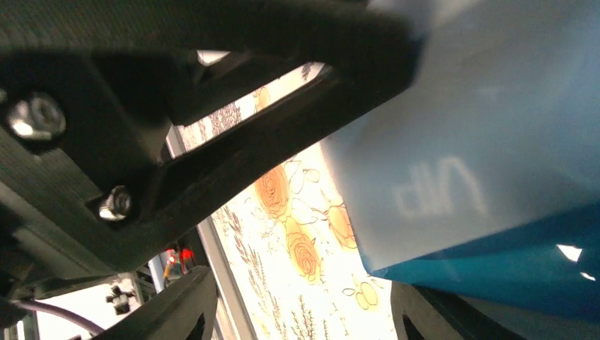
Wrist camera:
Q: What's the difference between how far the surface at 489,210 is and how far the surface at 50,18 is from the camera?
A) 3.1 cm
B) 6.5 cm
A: A) 3.1 cm
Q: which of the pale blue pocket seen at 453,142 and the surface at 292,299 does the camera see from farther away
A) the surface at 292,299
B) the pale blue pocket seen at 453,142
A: A) the surface at 292,299
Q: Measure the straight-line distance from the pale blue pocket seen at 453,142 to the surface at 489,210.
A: 1.8 cm
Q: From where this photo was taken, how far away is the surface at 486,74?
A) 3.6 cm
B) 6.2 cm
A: B) 6.2 cm
